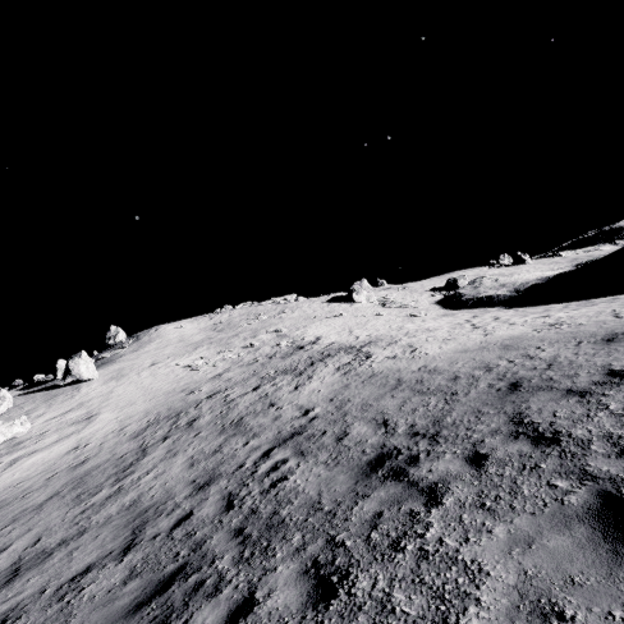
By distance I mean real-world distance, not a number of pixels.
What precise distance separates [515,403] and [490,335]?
402 inches

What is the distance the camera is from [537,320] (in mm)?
20404

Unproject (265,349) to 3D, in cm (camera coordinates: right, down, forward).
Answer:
(-399, 331, 3383)

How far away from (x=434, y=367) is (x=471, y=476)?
27.7ft

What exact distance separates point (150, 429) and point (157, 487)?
726 cm

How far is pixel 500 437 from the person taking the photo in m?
7.10

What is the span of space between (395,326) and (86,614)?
3039 centimetres

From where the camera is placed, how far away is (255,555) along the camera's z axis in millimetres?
5747

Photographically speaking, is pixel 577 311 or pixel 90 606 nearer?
pixel 90 606

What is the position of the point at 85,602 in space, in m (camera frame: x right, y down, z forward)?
(-3.61, 4.65, 6.03)

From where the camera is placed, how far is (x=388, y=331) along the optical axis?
3012 centimetres

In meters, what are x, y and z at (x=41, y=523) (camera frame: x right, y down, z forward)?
(-7.57, 5.96, 10.63)

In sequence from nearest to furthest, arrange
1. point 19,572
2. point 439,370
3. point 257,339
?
point 19,572 → point 439,370 → point 257,339

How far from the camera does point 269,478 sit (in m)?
8.83

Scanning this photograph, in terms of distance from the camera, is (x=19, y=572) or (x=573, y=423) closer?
(x=573, y=423)

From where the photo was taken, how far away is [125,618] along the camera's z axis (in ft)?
17.0

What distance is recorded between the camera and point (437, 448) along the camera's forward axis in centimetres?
756

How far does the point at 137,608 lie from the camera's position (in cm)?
536

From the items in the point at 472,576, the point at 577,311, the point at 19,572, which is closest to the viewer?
the point at 472,576

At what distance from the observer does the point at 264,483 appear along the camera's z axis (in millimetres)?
8631

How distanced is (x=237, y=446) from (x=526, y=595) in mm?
9629

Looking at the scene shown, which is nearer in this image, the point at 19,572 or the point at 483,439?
the point at 483,439

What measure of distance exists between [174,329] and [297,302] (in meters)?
17.8
